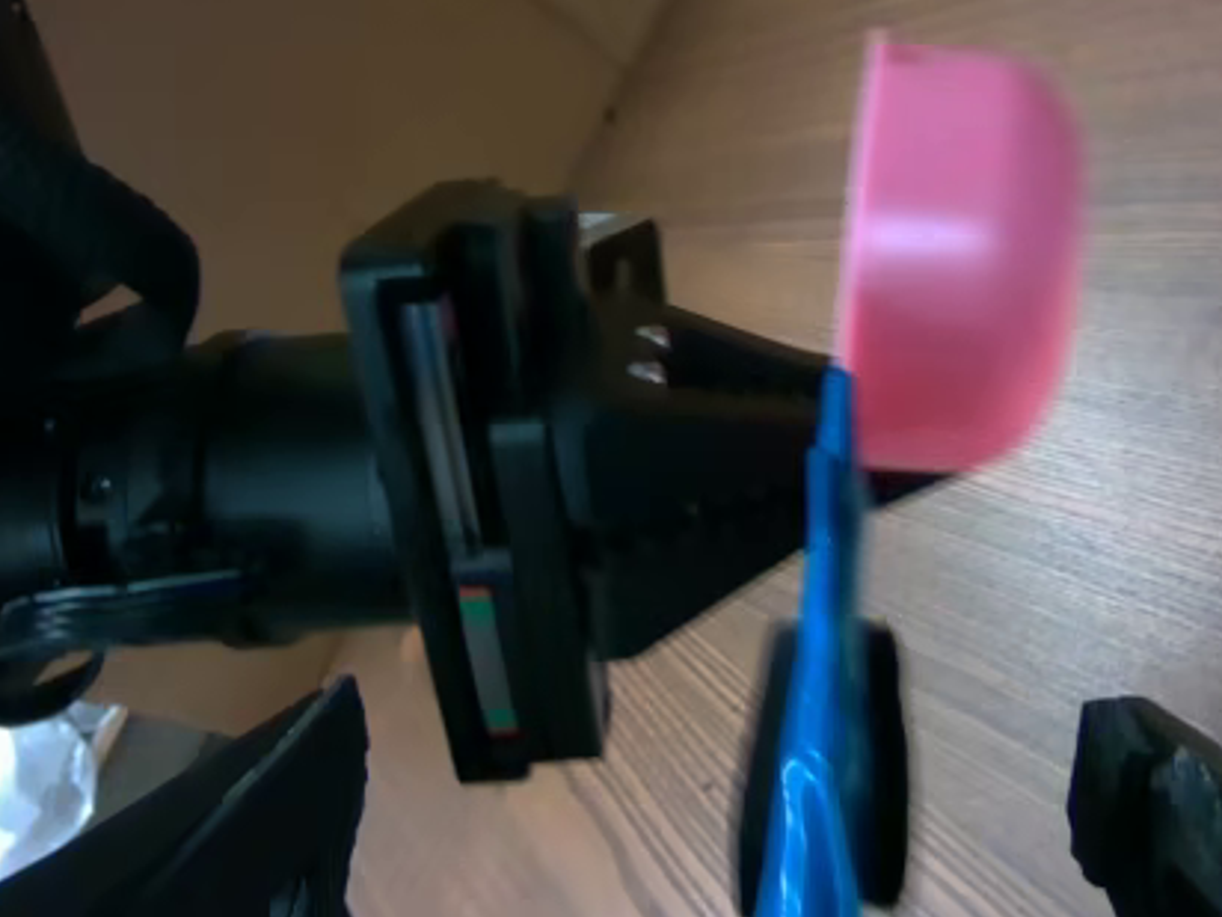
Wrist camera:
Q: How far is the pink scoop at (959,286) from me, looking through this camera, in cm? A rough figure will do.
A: That's 14 centimeters.
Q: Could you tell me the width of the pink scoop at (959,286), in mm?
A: roughly 37 millimeters
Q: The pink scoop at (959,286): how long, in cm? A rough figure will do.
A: It comes to about 7 centimeters.
